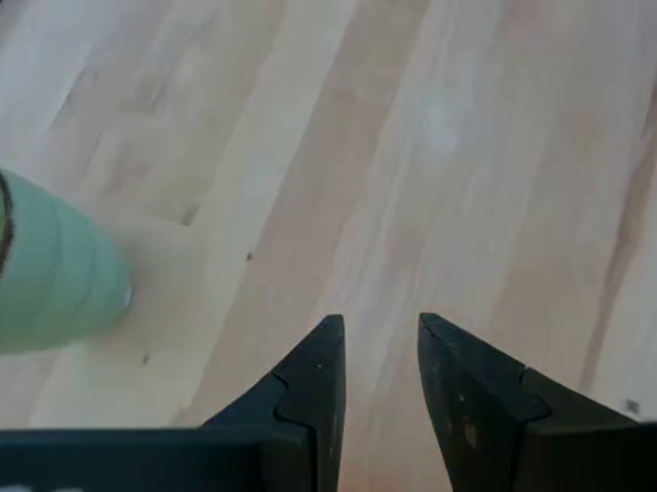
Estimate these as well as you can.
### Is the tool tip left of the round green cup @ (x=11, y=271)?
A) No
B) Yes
A) No

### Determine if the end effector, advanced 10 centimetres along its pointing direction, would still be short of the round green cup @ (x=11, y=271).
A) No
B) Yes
A) No

